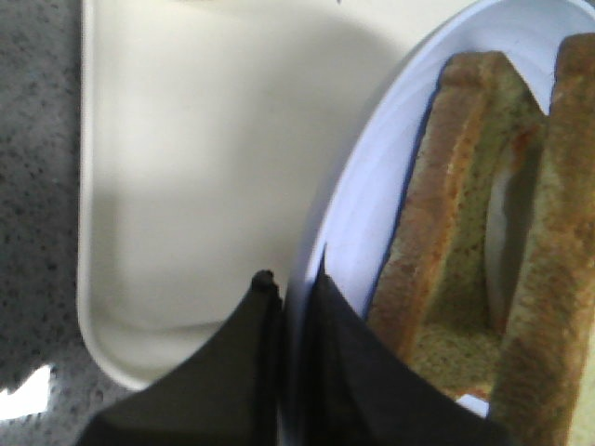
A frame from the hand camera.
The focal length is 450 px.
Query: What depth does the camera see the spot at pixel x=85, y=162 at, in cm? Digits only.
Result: 16.2
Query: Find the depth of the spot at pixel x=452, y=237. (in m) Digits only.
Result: 0.152
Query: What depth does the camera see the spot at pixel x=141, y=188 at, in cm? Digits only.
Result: 18.3
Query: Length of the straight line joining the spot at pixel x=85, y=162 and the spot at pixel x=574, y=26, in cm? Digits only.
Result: 19.2
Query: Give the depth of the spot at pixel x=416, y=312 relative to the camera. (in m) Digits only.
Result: 0.145
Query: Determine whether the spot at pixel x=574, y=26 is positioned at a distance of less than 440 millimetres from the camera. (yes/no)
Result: Yes
